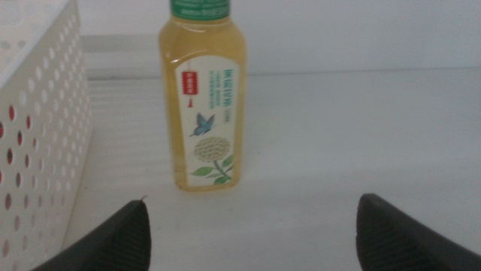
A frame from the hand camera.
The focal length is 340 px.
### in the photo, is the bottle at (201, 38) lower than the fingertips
No.

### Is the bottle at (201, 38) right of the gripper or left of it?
Pretty sure it's left.

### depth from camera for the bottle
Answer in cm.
The depth is 22.0 centimeters.

